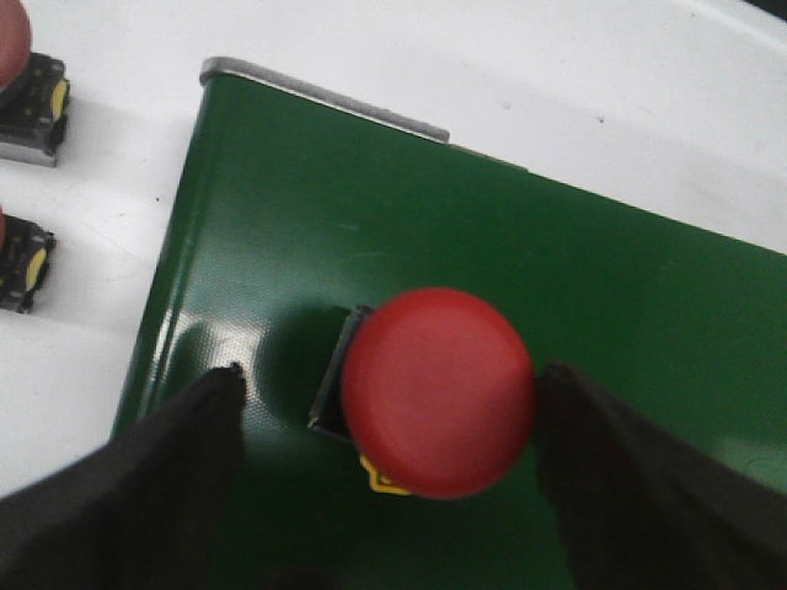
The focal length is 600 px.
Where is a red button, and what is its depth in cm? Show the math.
Location: (438, 384)
Opposite edges: (438, 288), (438, 497)
Size in pixels = 497 − 288 = 209 px
Actual size ≈ 4.1 cm
Depth = focal length × actual size ÷ size in pixels = 600 × 4.1 ÷ 209 = 11.8 cm
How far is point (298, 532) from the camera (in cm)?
17.4
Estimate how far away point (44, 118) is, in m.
0.195
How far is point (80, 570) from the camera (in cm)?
6.9
